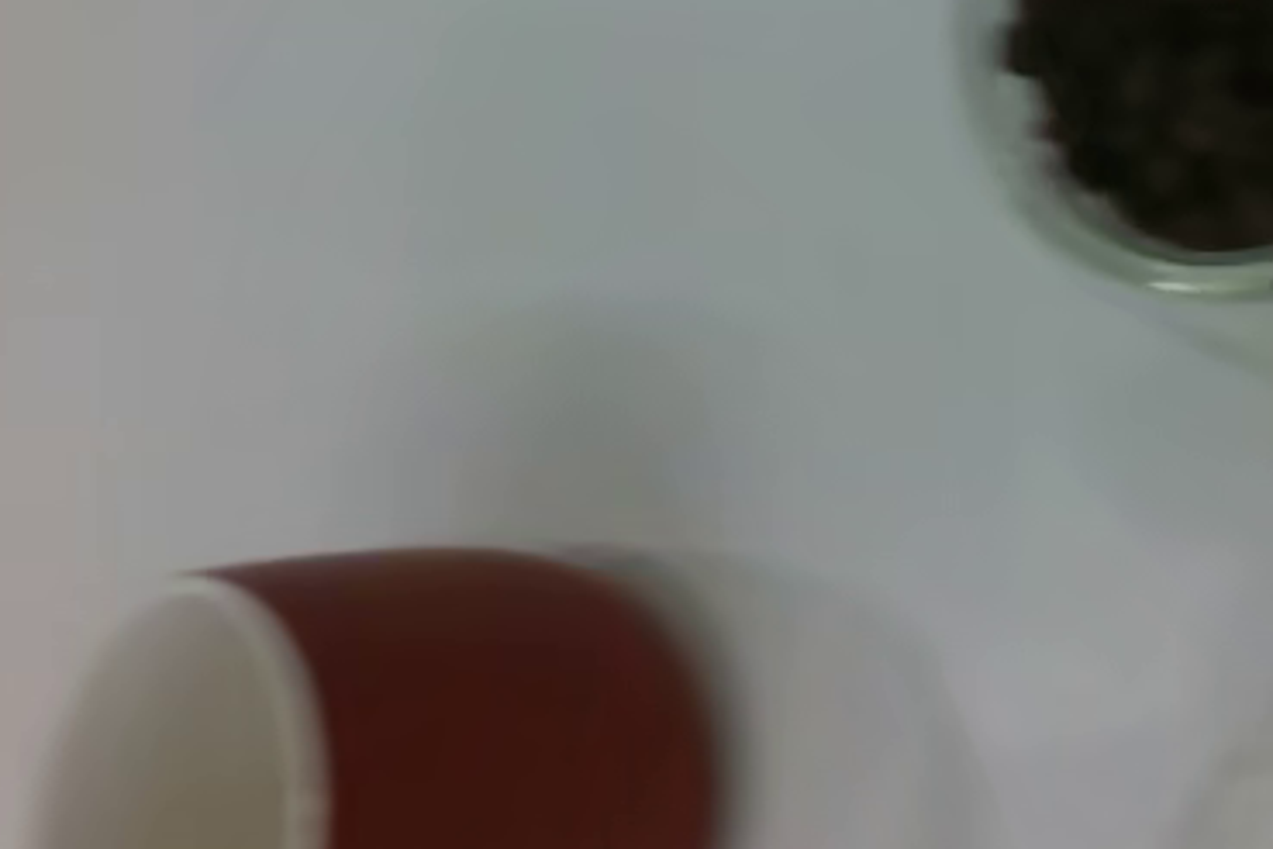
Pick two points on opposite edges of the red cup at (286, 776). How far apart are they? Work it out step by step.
Physical size ≈ 11.0 cm
Endpoints: (50, 776), (715, 776)
Size in the image = 715 − 50 = 665 px
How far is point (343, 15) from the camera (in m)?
0.49
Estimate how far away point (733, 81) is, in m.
0.41
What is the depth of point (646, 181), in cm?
41.7
